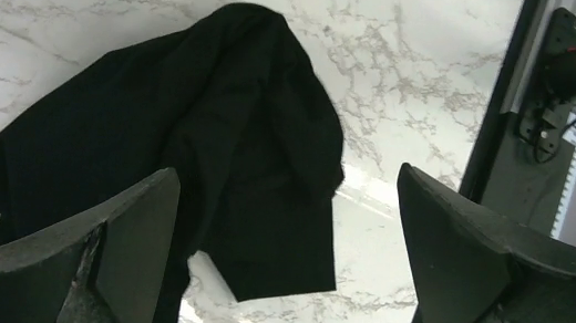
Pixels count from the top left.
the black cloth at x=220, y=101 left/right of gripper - left
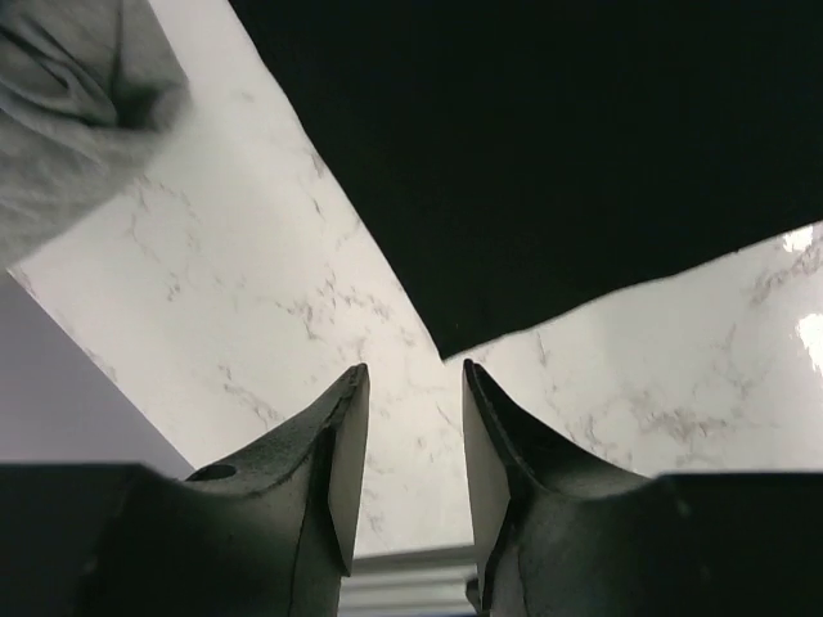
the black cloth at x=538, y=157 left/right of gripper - right
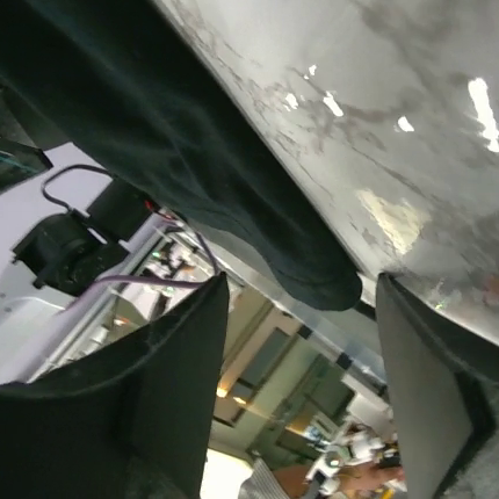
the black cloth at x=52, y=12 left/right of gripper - left
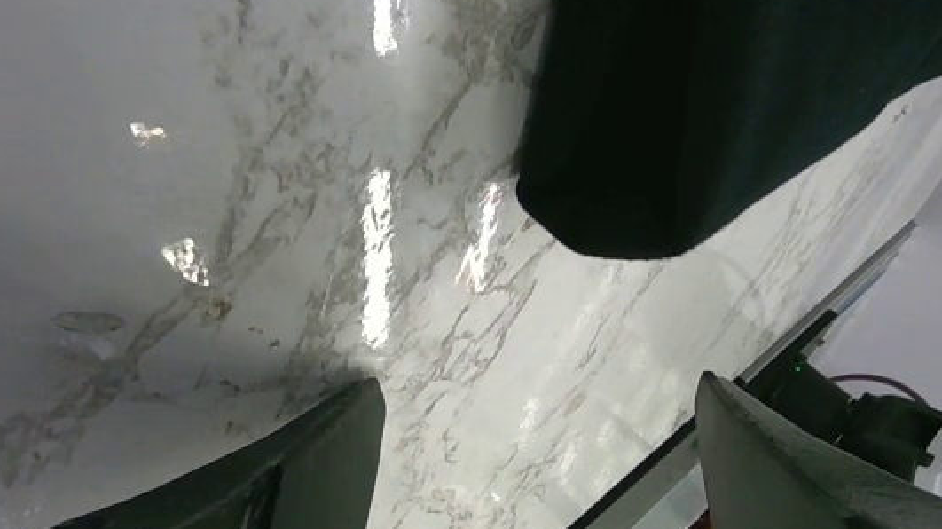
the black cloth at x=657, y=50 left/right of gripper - right
